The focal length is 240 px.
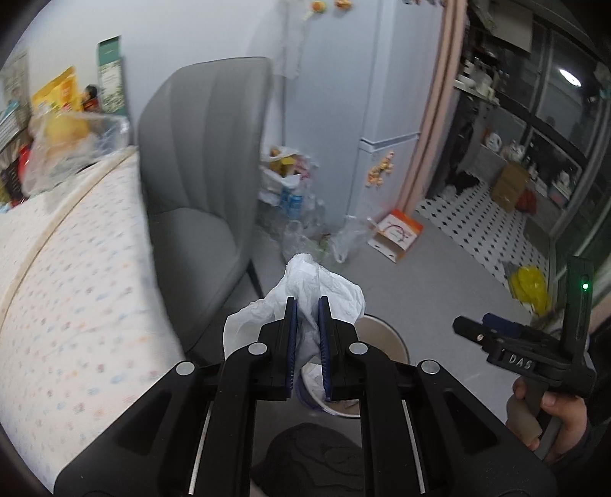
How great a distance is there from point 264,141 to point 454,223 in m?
1.38

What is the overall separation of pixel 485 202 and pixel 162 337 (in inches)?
96.09

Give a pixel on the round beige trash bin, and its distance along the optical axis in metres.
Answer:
[393, 340], 0.488 metres

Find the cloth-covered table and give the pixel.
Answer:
(69, 268)

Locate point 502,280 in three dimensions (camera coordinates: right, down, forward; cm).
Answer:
(127.8, 22.7, 111.2)

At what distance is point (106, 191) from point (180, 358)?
0.31 m

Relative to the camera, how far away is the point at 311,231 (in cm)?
103.0

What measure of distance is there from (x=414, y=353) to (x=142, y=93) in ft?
5.00

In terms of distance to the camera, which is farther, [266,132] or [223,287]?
[266,132]

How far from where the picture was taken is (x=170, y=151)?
23.25 inches

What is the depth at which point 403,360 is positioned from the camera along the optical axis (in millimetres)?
450

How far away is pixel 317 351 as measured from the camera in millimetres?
111

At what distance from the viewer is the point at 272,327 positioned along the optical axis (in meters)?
0.09

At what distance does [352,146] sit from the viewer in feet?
2.81

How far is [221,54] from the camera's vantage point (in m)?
0.68

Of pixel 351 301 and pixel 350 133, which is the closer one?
pixel 351 301

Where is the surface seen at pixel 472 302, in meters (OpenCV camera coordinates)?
(0.906, 0.310, 1.011)

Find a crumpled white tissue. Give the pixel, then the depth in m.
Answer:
[306,283], 0.128 m

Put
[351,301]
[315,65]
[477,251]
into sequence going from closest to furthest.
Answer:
[351,301] → [315,65] → [477,251]

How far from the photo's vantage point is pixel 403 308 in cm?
99.0
